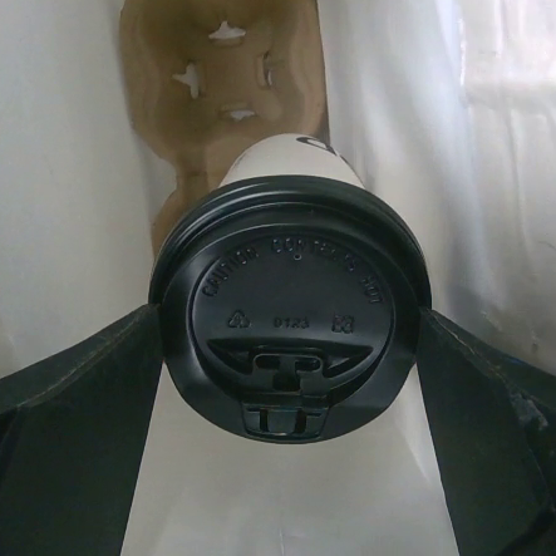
Query: How wide is the black lid from the gripper's point of view? A rough figure will do.
Result: 75 mm
Query: Need depth of the black lid from the camera. A rough figure will do.
Result: 133 mm
